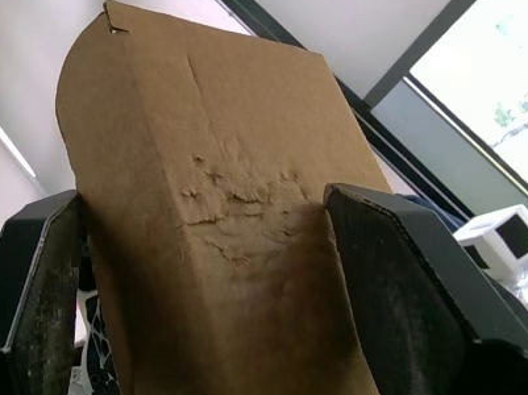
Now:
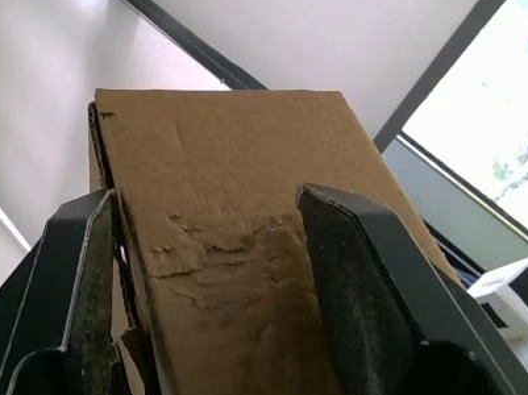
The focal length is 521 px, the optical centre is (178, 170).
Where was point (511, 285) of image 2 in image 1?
[498, 229]
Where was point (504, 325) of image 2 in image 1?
[487, 267]
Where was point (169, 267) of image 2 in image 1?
moved
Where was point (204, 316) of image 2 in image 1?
moved
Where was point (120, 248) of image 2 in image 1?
moved
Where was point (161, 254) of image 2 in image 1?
moved
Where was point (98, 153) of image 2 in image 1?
moved
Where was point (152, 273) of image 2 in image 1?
moved
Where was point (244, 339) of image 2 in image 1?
moved
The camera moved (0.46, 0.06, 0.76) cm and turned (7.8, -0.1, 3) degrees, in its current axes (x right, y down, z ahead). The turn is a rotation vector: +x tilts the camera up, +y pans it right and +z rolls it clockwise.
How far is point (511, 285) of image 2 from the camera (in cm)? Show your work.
In image 1: (498, 229)
Lens distortion: small
With the camera's turn undone = (498, 229) rotated by (-7.8, 0.1, -3) degrees = (511, 285)
Shift in x = 511 - 511 = 0 px, too small to triangulate
Depth by eye ≈ 53.2 cm
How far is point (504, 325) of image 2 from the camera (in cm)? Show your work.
In image 1: (487, 267)
Lens distortion: small
With the camera's turn undone = (487, 267) rotated by (-7.8, 0.1, -3) degrees = (505, 326)
Shift in x = 505 - 504 = 1 px, too small to triangulate
Depth by eye ≈ 53.6 cm
